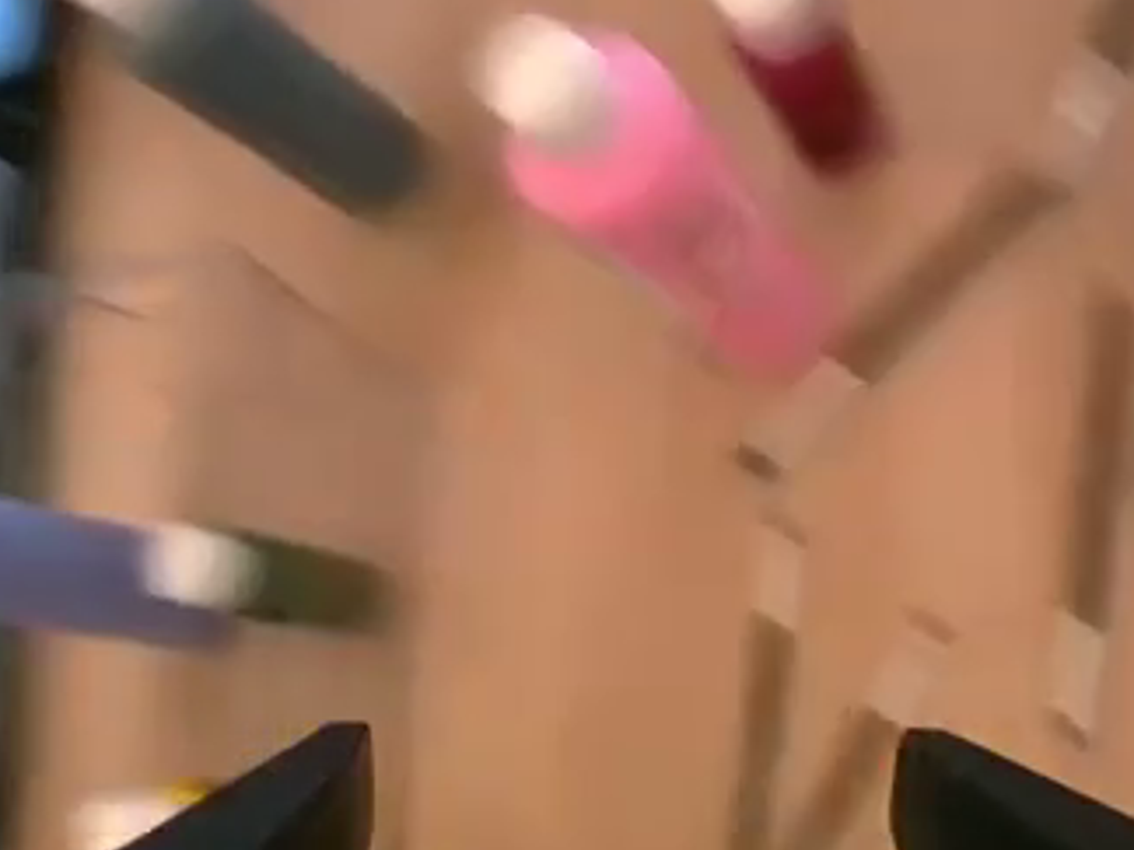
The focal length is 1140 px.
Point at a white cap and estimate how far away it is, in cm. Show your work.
Location: (540, 75)
Edge pixels: (522, 137), (574, 34)
Apparent span = √((574 - 522)² + (137 - 34)²) = 115 px
Physical span ≈ 2.7 cm
Depth = focal length · physical span / apparent span = 1140 · 2.7 / 115 = 26.8 cm
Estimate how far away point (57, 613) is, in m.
0.438
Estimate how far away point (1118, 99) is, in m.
0.364
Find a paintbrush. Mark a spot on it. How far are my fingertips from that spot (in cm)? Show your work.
Where the fingertips would meet: pixel (630, 776), depth ≈ 11.0 cm
Paintbrush: pixel (1111, 344), depth ≈ 35.5 cm
Ahead = object depth - fingertip depth = 35.5 - 11.0 = 24.5 cm
Right of the fingertips ≈ 17.5 cm
Down from the fingertips ≈ -9.3 cm
Distance = √(ahead² + right² + down²) = √(24.5² + 17.5² + (-9.3)²) = 31.5 cm
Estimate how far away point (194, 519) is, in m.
0.539
